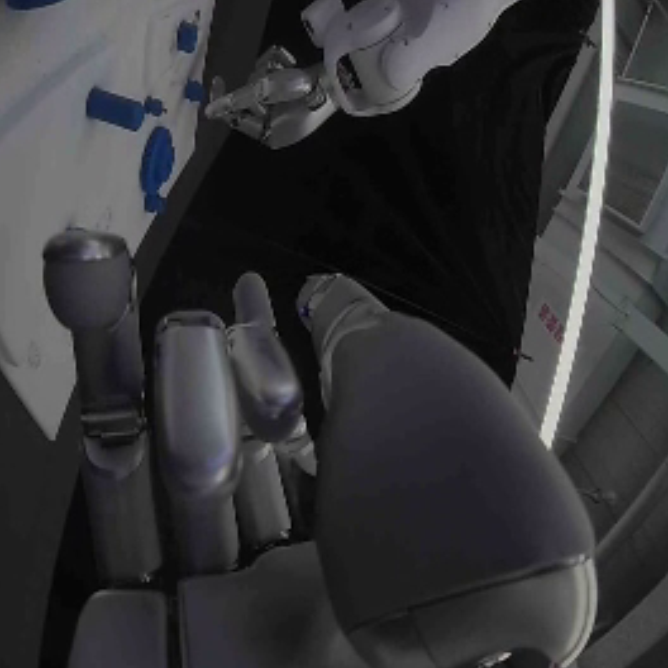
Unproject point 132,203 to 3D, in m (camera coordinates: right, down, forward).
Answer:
(-0.170, -0.088, 0.254)

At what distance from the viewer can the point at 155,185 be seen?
0.27 m

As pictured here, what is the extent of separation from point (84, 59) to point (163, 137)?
0.472 ft

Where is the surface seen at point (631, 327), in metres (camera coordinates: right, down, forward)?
(1.898, -0.037, 1.692)

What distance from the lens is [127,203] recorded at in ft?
0.80

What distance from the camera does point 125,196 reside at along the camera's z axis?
0.23m

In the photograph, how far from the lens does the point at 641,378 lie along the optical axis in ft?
5.60

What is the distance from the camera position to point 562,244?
2.20 metres

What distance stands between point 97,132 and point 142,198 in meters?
0.13

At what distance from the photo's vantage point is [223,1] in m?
0.29

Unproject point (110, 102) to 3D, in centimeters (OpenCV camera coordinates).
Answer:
(-11.6, -9.5, 14.0)

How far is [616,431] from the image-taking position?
1.80 meters

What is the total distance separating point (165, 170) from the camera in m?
0.28

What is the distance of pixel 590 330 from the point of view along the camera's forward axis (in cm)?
195.2
